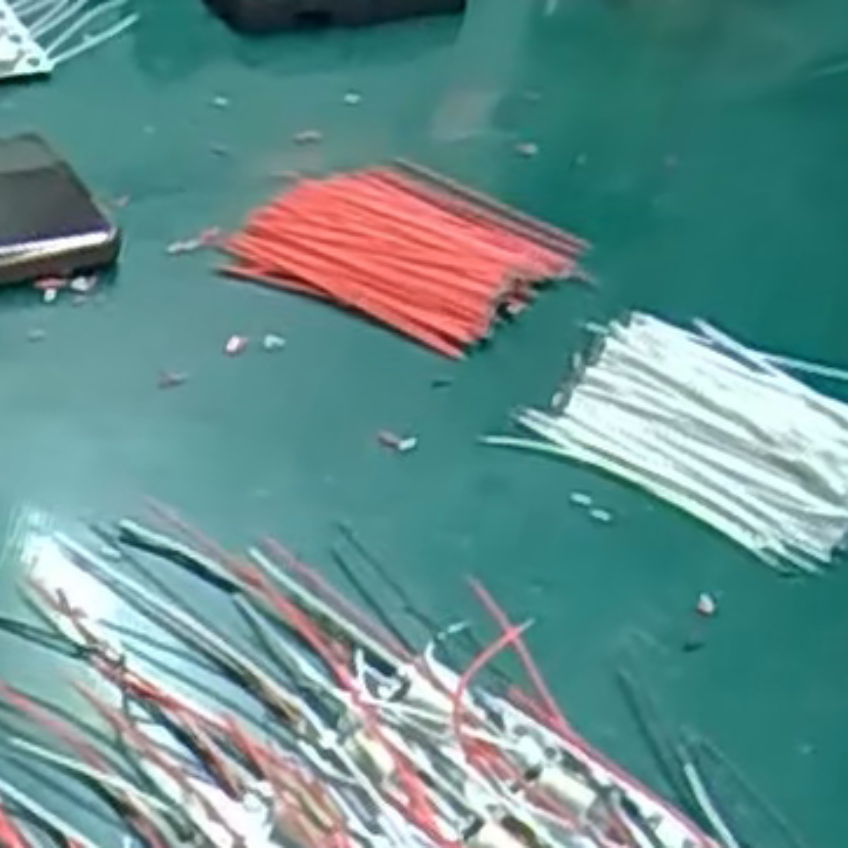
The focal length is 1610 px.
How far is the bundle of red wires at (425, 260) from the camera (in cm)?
51.4
